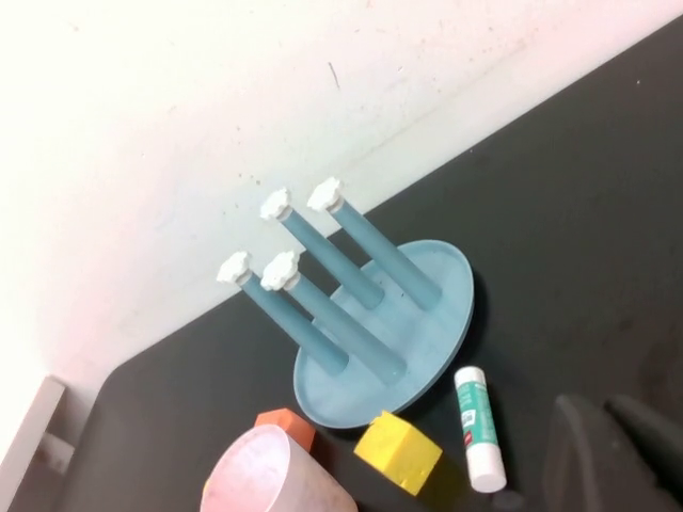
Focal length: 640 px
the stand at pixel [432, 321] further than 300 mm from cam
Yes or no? Yes.
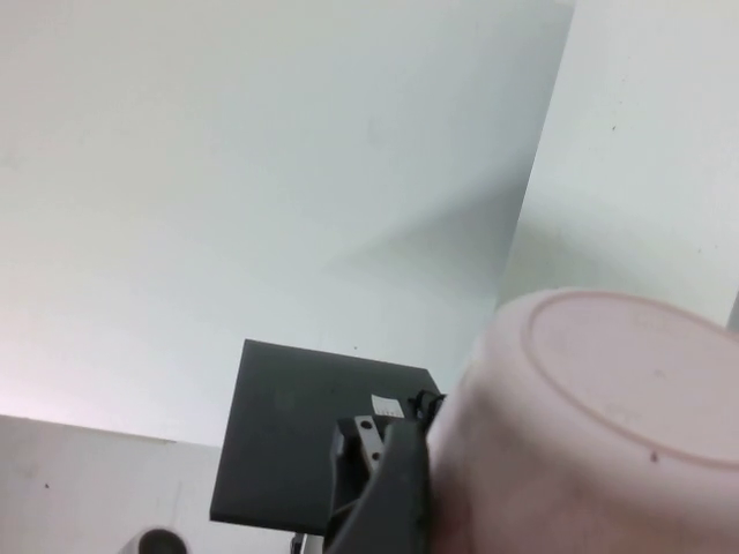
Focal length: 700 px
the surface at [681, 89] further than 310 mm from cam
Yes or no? Yes.
